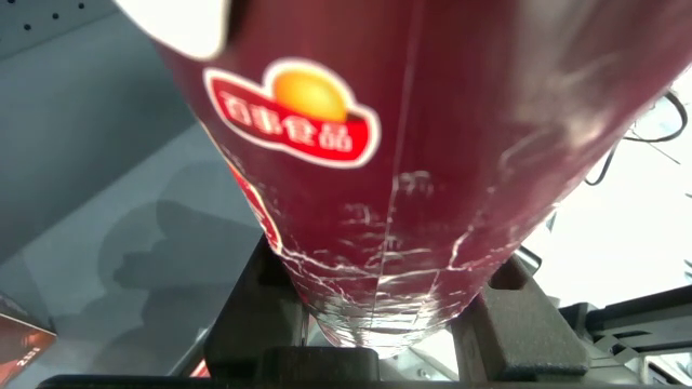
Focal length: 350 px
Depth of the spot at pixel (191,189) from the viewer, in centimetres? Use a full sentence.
In this image, the depth of the spot at pixel (191,189) is roughly 27.1 centimetres.
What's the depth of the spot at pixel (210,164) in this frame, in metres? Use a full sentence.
The camera is separated from the spot at pixel (210,164) by 0.286 metres.
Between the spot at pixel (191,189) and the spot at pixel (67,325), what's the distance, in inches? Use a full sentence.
Measured in 3D, the distance from the spot at pixel (191,189) to the spot at pixel (67,325) is 4.5 inches.
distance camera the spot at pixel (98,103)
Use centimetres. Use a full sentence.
The spot at pixel (98,103) has a depth from the camera of 28.7 centimetres.
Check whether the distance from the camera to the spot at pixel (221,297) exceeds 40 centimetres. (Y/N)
N.
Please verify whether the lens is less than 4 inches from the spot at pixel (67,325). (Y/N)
N.
